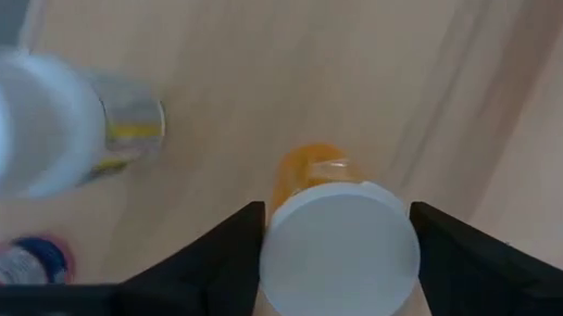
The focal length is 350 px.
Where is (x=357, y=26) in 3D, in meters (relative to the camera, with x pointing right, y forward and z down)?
(0.038, 0.175, -0.066)

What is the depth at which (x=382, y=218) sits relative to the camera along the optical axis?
88 mm

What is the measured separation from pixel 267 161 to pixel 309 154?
2.3 cm

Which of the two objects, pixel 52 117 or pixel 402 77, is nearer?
pixel 52 117

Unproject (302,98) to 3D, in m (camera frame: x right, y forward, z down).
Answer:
(0.011, 0.181, -0.031)

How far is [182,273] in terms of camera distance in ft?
0.21

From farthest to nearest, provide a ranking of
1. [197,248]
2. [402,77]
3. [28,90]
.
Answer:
1. [402,77]
2. [28,90]
3. [197,248]

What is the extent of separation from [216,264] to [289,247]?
28mm

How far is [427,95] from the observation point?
0.22 meters

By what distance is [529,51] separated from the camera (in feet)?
0.69

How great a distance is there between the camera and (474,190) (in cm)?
22.1

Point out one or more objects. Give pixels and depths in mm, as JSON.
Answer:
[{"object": "white cap", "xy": [338, 255], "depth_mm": 91}]

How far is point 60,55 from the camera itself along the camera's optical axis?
18.7 cm

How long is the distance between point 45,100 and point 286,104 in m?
0.10

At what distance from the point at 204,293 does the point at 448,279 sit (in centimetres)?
5.6

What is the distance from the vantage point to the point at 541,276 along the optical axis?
59 millimetres

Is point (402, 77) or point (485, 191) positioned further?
point (485, 191)

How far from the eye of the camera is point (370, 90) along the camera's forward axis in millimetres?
178
